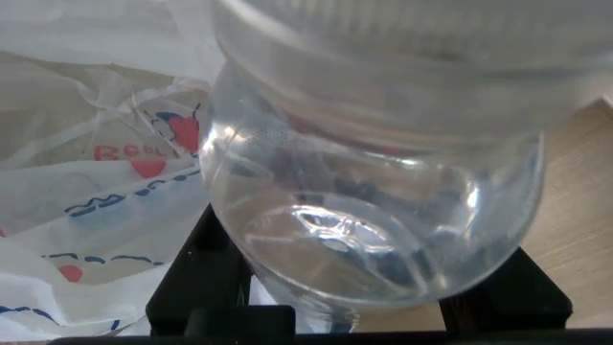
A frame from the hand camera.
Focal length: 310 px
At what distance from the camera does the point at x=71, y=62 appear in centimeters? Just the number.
23.4
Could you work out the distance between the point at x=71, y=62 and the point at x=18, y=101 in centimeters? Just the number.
4.7
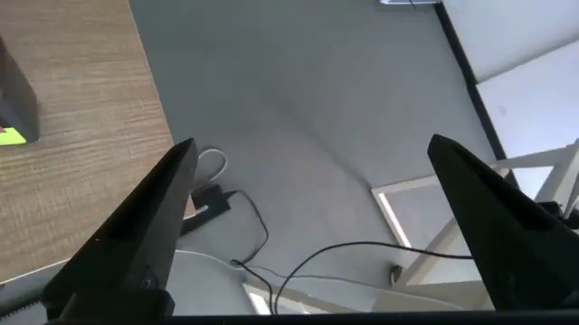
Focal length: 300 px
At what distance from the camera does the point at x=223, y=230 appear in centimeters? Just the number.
97.8
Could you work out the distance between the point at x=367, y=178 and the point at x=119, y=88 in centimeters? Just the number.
120.0
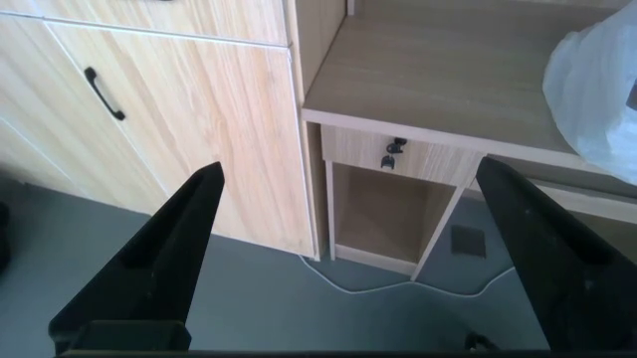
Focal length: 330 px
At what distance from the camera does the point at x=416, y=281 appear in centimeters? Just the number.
105.1
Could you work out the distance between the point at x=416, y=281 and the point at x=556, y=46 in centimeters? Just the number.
75.1
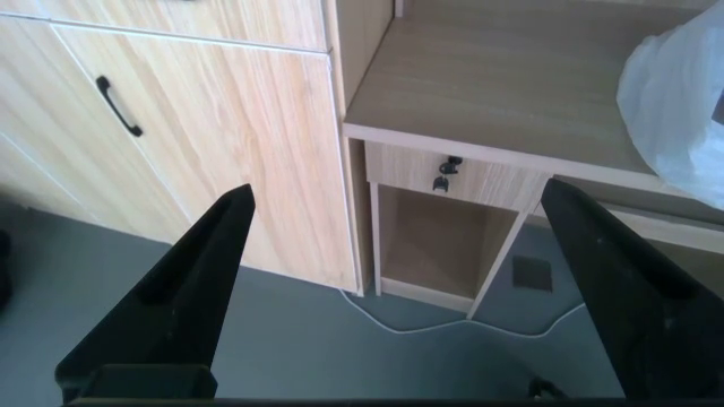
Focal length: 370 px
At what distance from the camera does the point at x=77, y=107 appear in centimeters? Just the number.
70.2
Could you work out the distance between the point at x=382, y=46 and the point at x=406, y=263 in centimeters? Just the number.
57.9
